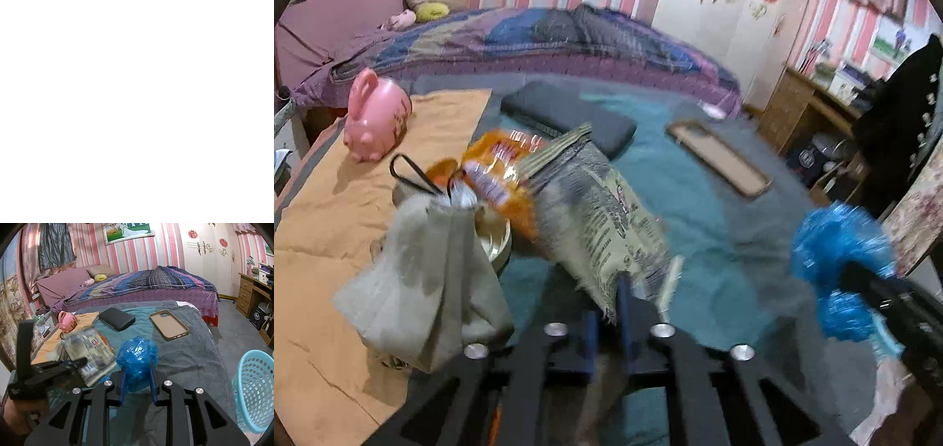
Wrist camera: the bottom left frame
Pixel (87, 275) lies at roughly 79.4 inches from the camera.
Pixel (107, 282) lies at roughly 50.1 inches from the camera.
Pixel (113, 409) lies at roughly 5.8 inches from the camera.
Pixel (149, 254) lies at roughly 81.7 inches from the camera.
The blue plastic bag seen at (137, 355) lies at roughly 4.2 inches from the camera.
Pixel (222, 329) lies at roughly 38.0 inches from the camera.
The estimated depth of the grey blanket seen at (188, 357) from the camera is 8.3 inches.
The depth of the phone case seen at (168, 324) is 12.3 inches.
